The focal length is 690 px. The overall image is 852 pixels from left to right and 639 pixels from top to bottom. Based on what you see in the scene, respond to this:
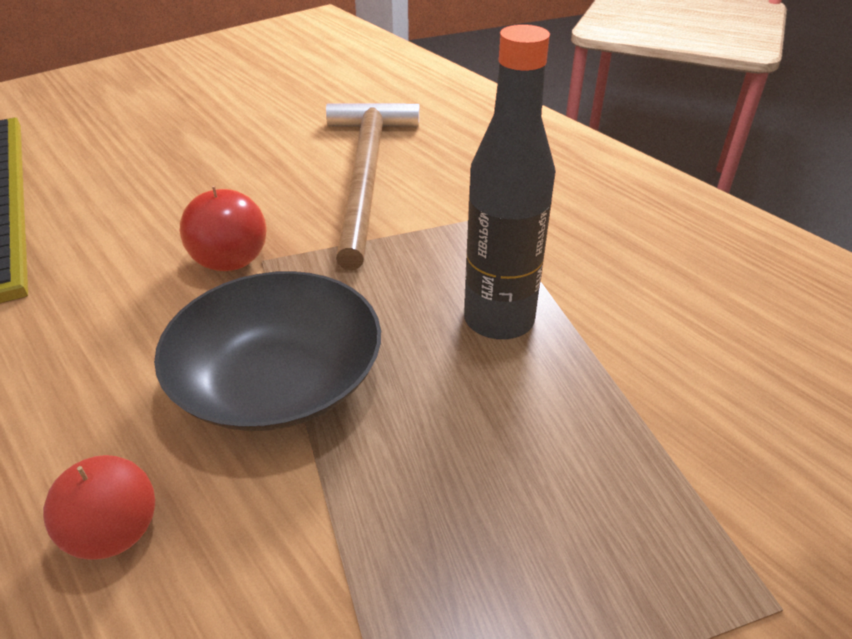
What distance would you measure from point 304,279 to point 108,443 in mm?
188

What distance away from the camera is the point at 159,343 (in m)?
0.498

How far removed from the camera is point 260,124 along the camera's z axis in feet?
2.777

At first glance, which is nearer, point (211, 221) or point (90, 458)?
point (90, 458)

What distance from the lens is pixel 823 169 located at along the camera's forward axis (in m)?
1.990

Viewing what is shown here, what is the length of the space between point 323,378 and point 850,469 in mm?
371

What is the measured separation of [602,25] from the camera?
61.61 inches

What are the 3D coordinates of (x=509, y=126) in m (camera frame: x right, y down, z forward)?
(0.055, -0.126, 0.450)

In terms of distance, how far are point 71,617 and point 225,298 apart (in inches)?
9.77

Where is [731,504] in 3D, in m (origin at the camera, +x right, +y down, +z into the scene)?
(0.196, 0.119, 0.443)

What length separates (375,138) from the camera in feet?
2.519

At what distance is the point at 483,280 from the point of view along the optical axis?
1.716ft

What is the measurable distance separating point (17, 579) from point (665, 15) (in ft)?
5.534

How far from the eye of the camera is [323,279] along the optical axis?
0.554 m

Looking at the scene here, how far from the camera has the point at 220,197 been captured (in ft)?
1.941

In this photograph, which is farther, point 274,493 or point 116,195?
point 116,195

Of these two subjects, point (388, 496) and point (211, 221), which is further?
point (211, 221)
